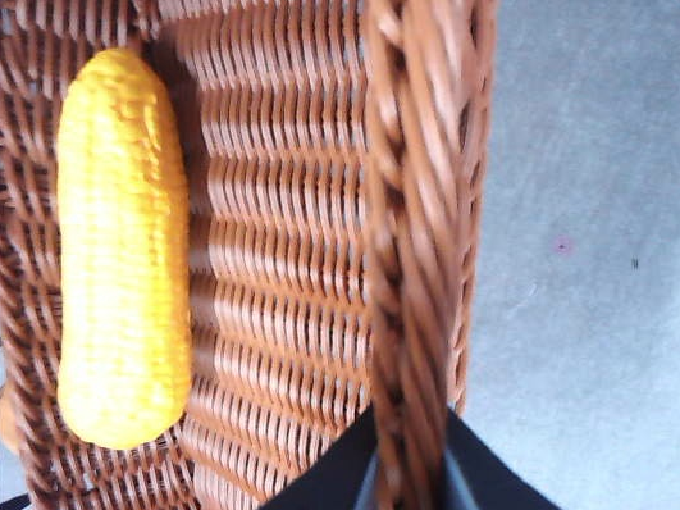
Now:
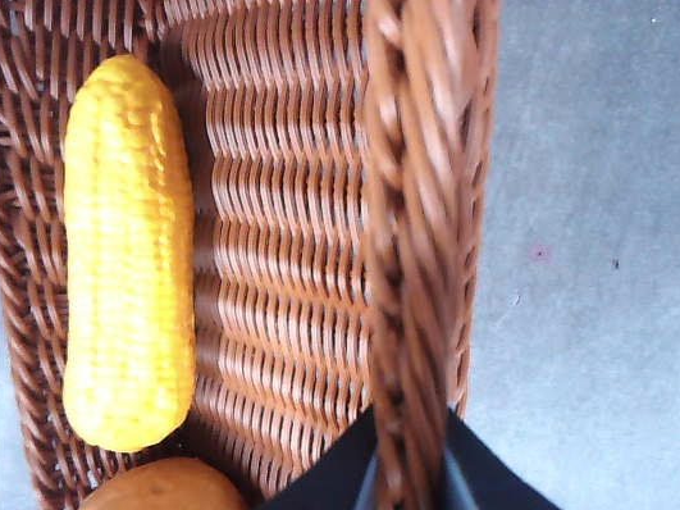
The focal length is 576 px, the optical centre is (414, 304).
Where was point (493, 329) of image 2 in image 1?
[507, 317]
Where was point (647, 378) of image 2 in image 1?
[652, 376]
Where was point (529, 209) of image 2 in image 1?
[557, 202]
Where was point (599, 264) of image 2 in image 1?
[619, 262]
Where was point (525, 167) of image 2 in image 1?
[558, 159]
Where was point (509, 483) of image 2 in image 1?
on the gripper
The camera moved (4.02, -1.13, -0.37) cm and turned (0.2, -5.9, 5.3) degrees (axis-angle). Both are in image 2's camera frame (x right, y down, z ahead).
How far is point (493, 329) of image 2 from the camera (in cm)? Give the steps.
Same point in image 1: (507, 317)
Lens distortion: small
With the camera's turn undone = (507, 317) rotated by (-0.2, 5.9, -5.3) degrees = (570, 308)
Parallax in x = 570 - 493 = 77 px
Pixels from centre = 570 - 414 = 156 px
Depth = (focal length * move right - pixels from centre * move ahead) / parallax = (576 * 4.02 - 156 * (-0.37)) / 77 = (2315.52 - (-57.72)) / 77 = 2373.24 / 77 = 30.8 cm
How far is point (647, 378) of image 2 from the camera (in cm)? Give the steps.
Same point in image 1: (652, 376)
Lens distortion: small
With the camera's turn undone = (652, 376) rotated by (-0.2, 5.9, -5.3) degrees = (731, 355)
Parallax in x = 731 - 647 = 84 px
Pixels from centre = 731 - 414 = 317 px
Depth = (focal length * move right - pixels from centre * move ahead) / parallax = (576 * 4.02 - 317 * (-0.37)) / 84 = (2315.52 - (-117.29)) / 84 = 2432.81 / 84 = 29.0 cm
